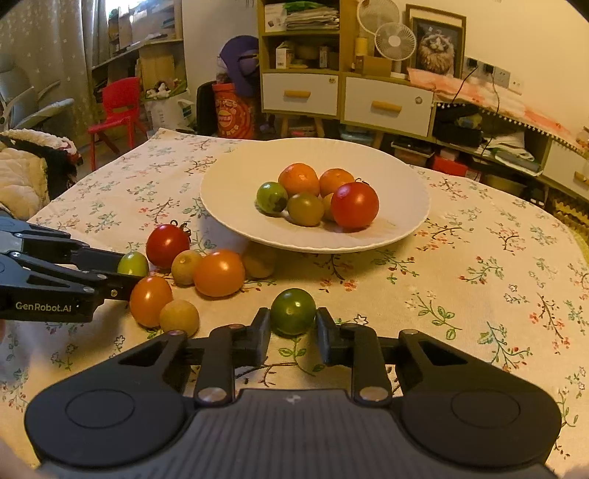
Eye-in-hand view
Ranking the red tomato at (354,205) and the dark green round fruit at (293,311) by depth, the farther comes out as the red tomato.
The estimated depth of the white plate at (228,177) from the camera is 25.9 centimetres.
The red tomato at (354,205) and the dark green round fruit at (293,311) sit about 10.2 centimetres from each other.
Compared with pixel (310,221), pixel (323,97) is farther from the lens by 80.1 centimetres.
Of pixel (88,268) and the small white fan at (395,41), the one farther from the camera is the small white fan at (395,41).
